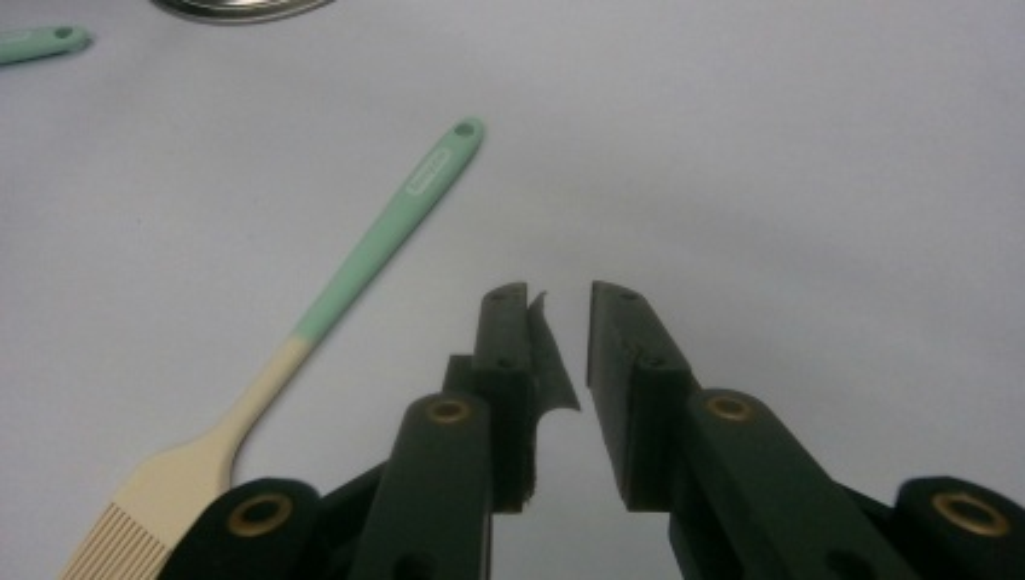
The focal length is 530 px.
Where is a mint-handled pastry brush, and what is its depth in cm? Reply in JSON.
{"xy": [180, 479], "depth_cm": 15.8}
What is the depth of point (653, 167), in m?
0.209
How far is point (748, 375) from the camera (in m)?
0.172
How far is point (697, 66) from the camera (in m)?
0.232
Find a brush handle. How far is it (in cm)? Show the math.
Pixel: (429, 182)
Endpoints: (222, 439), (477, 120)
Apparent size = √((477 - 222)² + (439 - 120)²) = 408 px
Actual size ≈ 15.0 cm
Depth = focal length · actual size / apparent size = 530 · 15.0 / 408 = 19.5 cm
